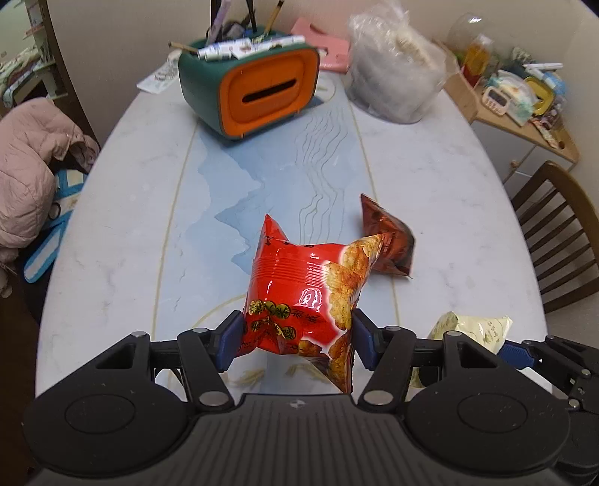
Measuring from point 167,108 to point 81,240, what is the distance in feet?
0.999

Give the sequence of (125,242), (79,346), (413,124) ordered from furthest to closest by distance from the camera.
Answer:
(413,124) > (125,242) > (79,346)

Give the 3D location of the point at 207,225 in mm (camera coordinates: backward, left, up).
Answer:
(-354, 116, 31)

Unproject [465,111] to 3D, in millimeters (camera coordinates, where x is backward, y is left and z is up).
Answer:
(-556, -431, 351)

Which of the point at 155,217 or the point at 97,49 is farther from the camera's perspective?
the point at 97,49

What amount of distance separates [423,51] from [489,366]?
547mm

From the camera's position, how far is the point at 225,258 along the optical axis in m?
0.337

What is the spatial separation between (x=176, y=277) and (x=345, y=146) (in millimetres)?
336

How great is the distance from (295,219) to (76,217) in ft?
1.129

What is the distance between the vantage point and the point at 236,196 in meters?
0.379

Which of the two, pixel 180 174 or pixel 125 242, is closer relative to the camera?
pixel 125 242

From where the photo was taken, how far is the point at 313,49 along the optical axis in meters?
0.351

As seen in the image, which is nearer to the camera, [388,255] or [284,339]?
[284,339]

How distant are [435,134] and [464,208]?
19.4 centimetres

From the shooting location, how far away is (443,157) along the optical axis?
0.471 meters

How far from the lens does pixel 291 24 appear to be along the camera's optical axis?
62.8cm

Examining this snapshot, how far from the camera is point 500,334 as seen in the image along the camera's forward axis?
15.7cm

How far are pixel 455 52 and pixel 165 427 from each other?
0.936 m

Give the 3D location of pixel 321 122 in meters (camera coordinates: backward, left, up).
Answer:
(-0.473, -0.045, 0.232)

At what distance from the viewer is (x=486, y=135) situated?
0.583m

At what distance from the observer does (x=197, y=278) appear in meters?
0.321

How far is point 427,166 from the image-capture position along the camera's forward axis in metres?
0.451

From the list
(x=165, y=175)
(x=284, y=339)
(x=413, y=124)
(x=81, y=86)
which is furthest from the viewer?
(x=81, y=86)
